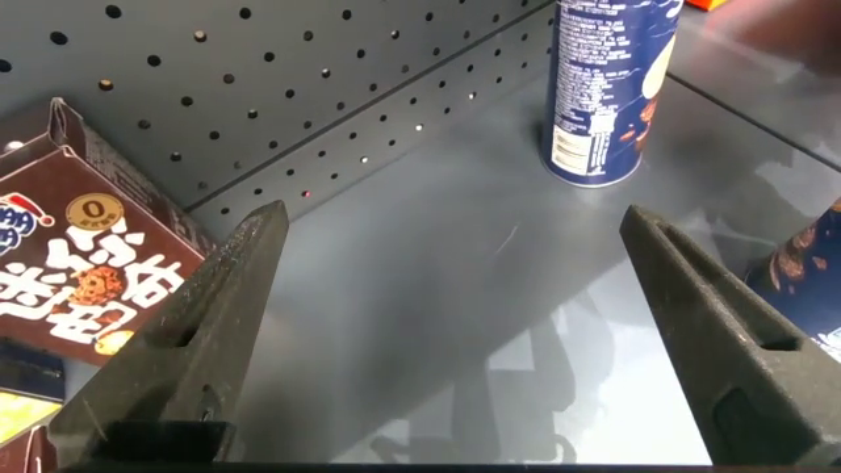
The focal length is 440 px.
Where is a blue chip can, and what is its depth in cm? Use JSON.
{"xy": [614, 33], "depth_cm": 19.4}
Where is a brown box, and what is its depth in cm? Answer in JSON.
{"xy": [103, 247], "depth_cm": 19.8}
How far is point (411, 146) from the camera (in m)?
0.33
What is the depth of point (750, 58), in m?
0.33
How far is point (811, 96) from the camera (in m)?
0.30
